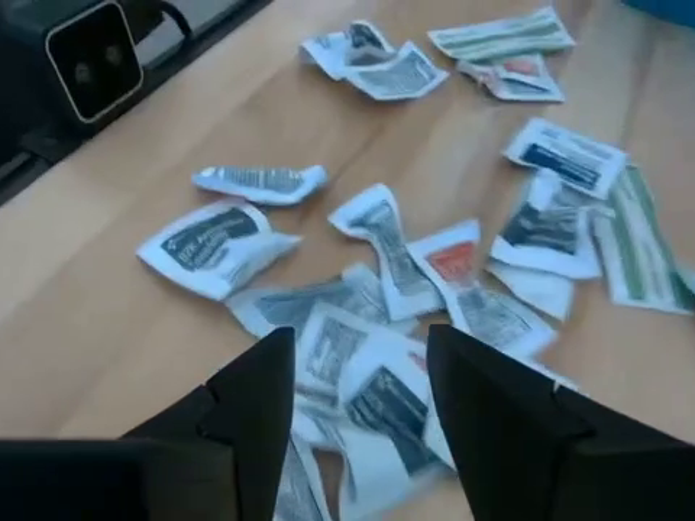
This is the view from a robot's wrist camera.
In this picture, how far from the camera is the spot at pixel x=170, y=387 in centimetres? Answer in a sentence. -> The spot at pixel x=170, y=387 sits about 15.6cm away.
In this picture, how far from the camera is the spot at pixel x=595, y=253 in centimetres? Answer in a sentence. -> The spot at pixel x=595, y=253 sits about 21.2cm away.
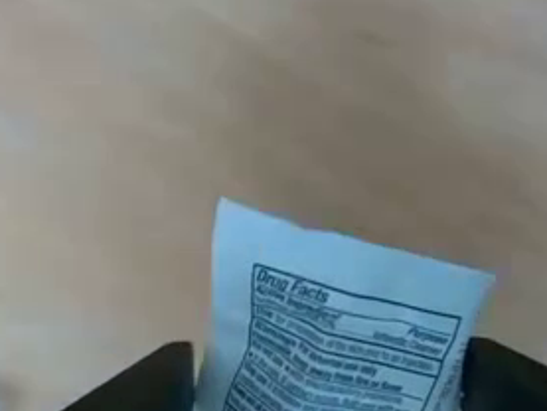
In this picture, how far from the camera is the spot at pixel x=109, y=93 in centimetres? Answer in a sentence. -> The spot at pixel x=109, y=93 sits about 11.7cm away.
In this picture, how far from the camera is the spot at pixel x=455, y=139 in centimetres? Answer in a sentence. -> The spot at pixel x=455, y=139 sits about 11.4cm away.
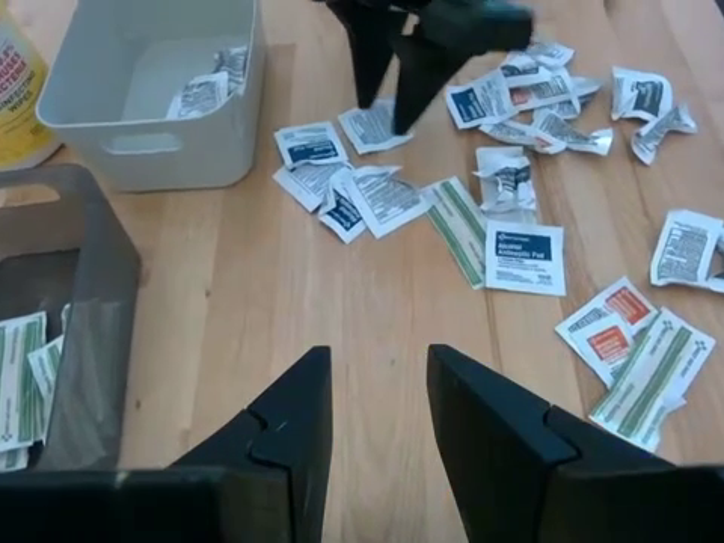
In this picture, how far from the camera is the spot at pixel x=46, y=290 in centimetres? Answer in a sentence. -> The spot at pixel x=46, y=290 sits about 33.7cm away.
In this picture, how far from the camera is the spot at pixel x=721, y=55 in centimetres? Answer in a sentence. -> The spot at pixel x=721, y=55 sits about 41.7cm away.
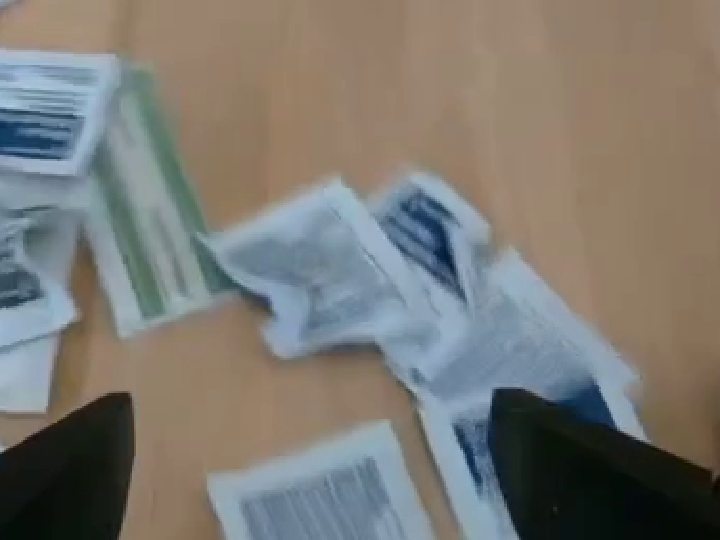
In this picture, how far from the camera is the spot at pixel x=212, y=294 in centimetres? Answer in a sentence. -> The spot at pixel x=212, y=294 sits about 18.7cm away.
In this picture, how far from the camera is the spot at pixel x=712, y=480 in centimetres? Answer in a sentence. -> The spot at pixel x=712, y=480 sits about 8.0cm away.
